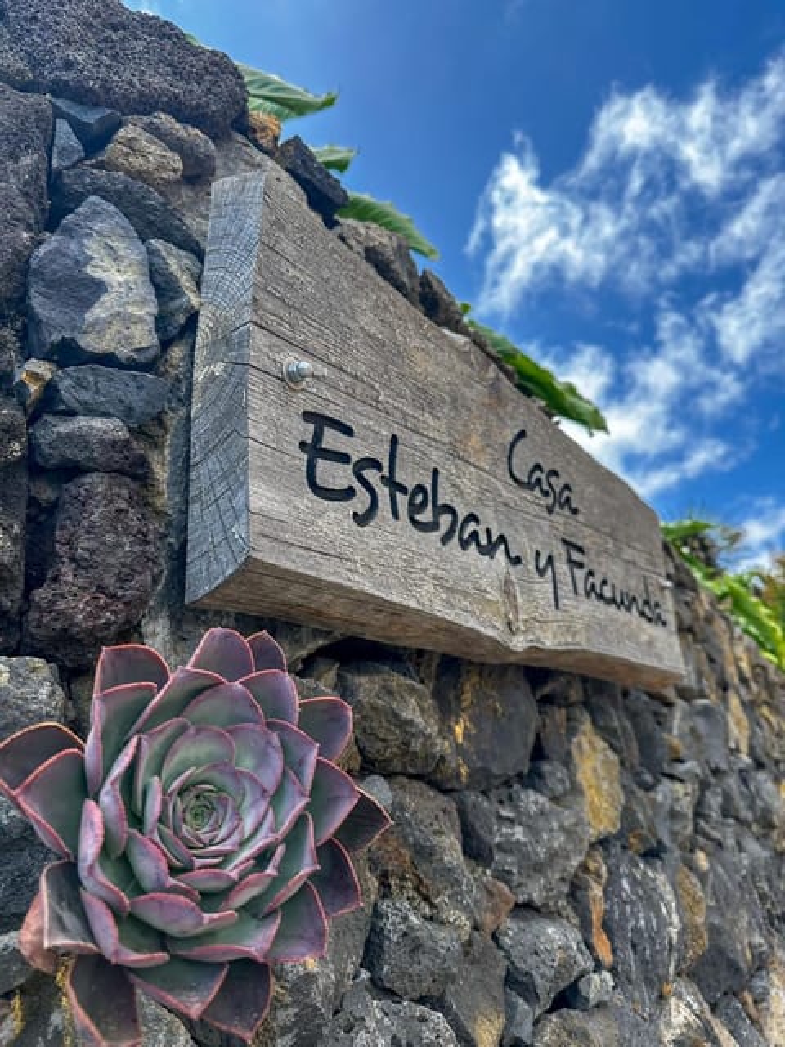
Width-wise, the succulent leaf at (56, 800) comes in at 2 inches.
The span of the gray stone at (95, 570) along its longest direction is 4 inches.
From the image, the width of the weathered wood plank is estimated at 9 inches.
